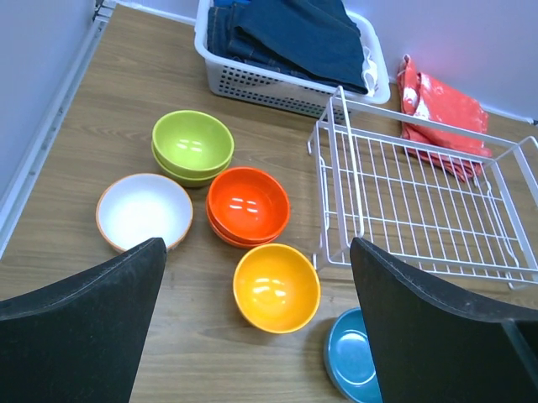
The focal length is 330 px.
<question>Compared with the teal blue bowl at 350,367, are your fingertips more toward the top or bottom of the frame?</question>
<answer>top</answer>
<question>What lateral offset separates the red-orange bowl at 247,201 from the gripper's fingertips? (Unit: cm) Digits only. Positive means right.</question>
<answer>-2.7</answer>
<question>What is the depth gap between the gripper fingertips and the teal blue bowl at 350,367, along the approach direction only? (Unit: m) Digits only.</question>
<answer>0.032</answer>
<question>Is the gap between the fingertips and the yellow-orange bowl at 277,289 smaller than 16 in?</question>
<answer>yes</answer>
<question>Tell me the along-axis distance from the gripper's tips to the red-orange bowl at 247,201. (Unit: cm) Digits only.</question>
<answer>22.1</answer>
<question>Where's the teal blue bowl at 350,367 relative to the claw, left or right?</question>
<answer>right</answer>
